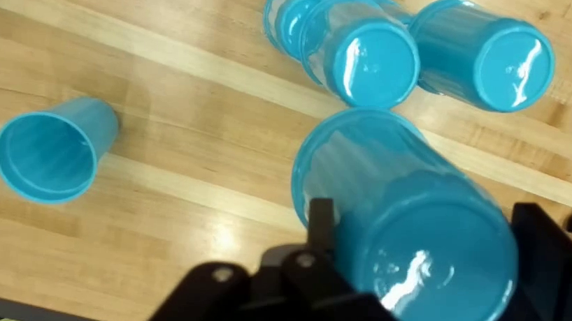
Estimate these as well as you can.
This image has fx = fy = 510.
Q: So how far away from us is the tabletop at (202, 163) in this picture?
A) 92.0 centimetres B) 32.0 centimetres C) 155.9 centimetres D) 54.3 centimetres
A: D)
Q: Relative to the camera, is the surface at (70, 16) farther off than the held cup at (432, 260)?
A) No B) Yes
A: B)
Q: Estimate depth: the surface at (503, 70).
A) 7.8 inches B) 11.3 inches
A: B)
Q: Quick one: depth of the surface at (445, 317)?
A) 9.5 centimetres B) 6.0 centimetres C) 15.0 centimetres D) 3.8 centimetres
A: C)
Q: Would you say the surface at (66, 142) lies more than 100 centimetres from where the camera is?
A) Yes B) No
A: B)
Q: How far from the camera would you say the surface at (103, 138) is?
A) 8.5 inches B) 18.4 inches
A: B)
